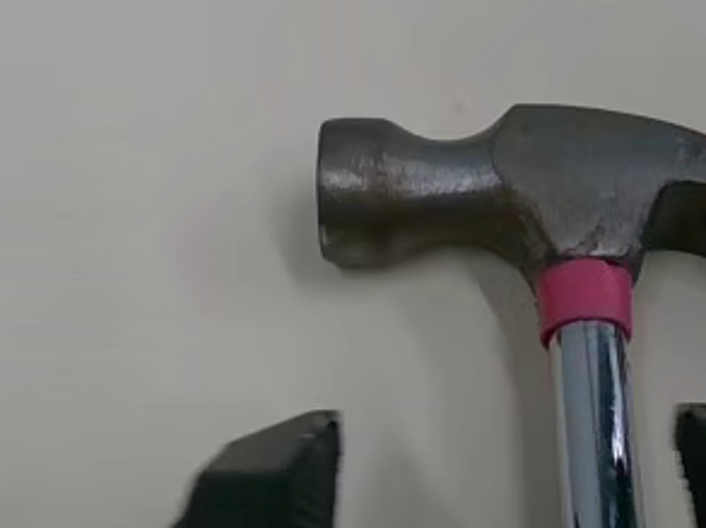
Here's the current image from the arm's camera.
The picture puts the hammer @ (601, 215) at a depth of 121mm.
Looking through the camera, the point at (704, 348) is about 123mm away.
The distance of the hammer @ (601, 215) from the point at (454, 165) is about 21mm.
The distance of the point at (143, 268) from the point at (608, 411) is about 66mm.
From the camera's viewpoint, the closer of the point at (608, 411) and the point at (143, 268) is the point at (608, 411).
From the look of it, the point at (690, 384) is 120mm from the camera.
